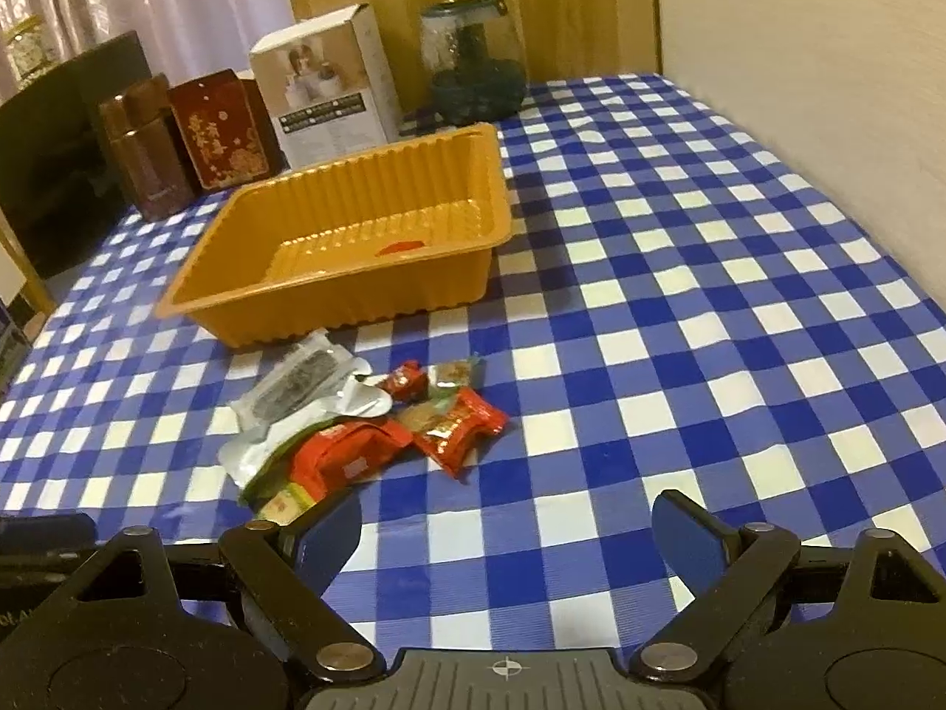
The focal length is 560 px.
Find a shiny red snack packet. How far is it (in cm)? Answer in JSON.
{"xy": [472, 419], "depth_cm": 29.9}
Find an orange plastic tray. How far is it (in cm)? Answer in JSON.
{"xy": [398, 228], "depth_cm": 49.8}
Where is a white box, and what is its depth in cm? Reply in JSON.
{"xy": [324, 78], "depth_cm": 55.4}
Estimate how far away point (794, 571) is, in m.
0.078
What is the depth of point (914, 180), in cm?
31.4
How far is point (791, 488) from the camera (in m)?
0.249
